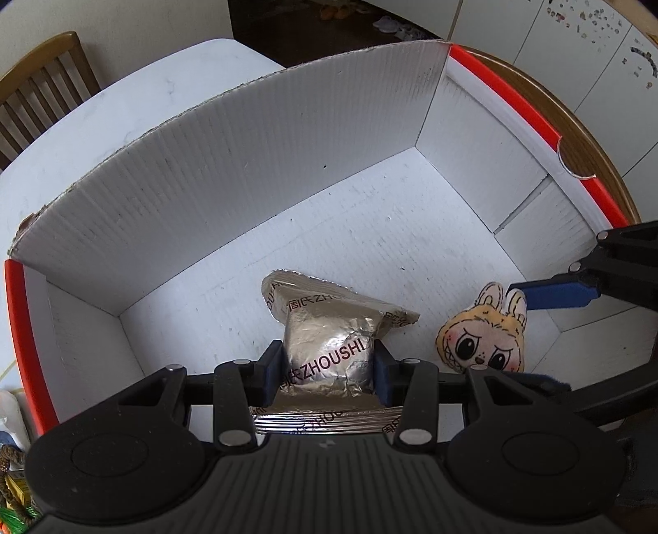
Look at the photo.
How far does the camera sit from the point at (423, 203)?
It's roughly 22.4 centimeters from the lens.

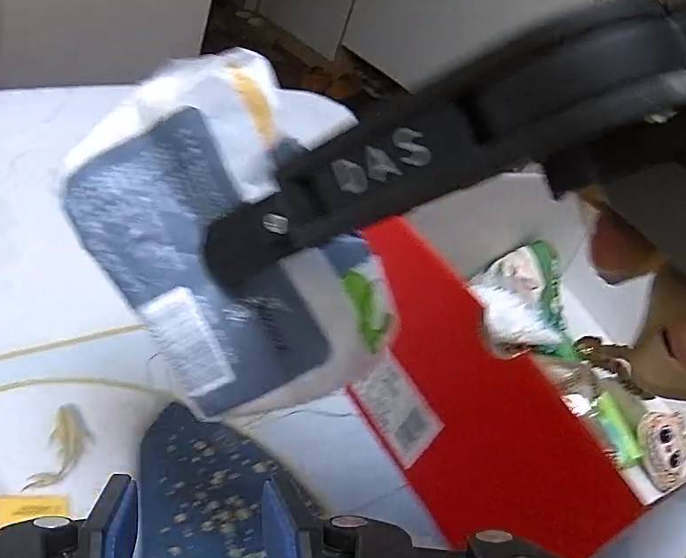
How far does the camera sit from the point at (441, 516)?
It's roughly 32.4 centimeters from the lens.

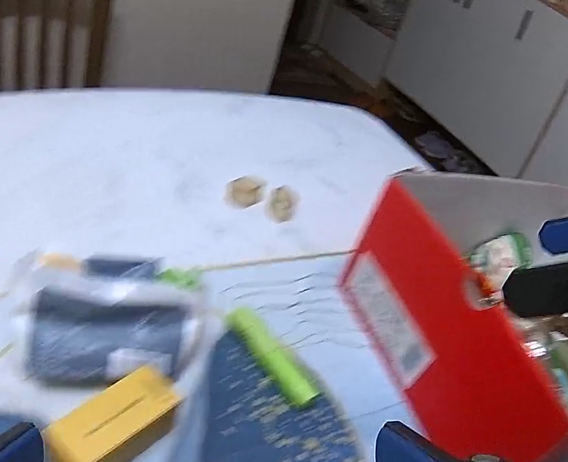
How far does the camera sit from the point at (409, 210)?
It's roughly 34.1 centimeters from the lens.

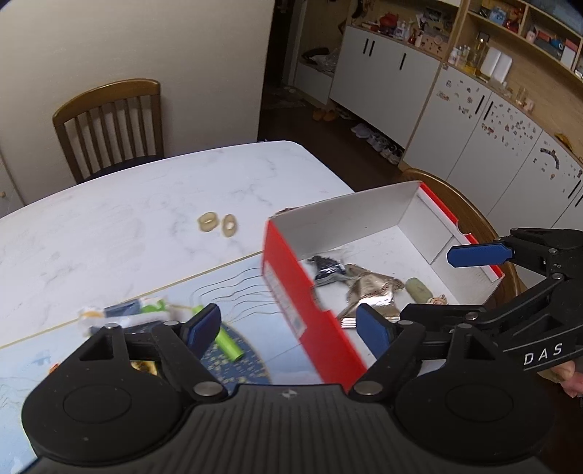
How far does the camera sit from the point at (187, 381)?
It's roughly 6.2 centimeters from the lens.

